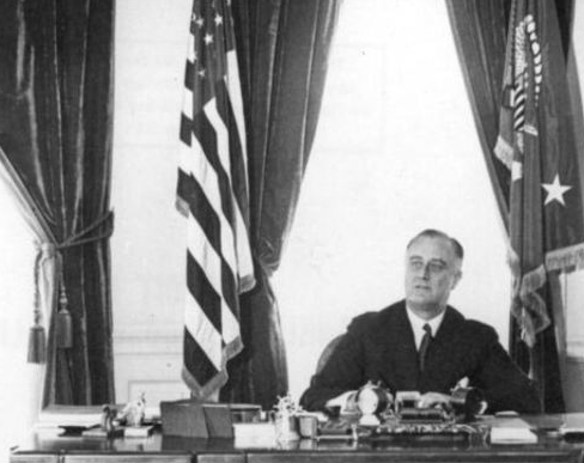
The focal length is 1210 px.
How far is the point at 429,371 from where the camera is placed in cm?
467

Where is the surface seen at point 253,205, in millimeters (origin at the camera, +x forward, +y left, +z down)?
(5843, 189, -127)

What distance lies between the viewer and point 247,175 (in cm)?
562

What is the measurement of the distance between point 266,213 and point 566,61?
1655 millimetres

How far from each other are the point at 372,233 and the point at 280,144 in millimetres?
715

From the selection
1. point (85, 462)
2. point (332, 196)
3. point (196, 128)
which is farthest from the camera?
point (332, 196)

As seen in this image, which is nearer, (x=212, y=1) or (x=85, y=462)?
(x=85, y=462)

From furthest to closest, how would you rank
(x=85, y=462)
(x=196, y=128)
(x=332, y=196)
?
(x=332, y=196)
(x=196, y=128)
(x=85, y=462)

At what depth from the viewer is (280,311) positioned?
6.07m

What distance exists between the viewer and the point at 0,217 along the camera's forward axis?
579 centimetres

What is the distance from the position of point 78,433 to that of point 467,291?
2.98m

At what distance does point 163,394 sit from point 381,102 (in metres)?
1.83

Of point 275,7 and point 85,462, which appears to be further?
point 275,7

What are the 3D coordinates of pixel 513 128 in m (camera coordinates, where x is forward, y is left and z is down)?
(5.66, -1.01, -0.47)

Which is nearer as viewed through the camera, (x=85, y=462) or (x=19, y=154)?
(x=85, y=462)

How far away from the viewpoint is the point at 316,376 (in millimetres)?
4765

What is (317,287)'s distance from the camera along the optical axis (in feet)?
20.2

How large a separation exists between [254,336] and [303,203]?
74 cm

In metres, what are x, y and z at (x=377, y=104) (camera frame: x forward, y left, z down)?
(6.16, -0.43, -0.64)

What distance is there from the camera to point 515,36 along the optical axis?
18.6ft

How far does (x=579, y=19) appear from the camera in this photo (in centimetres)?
614

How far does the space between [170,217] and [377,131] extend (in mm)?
1134

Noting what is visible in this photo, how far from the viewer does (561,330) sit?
6.13 meters
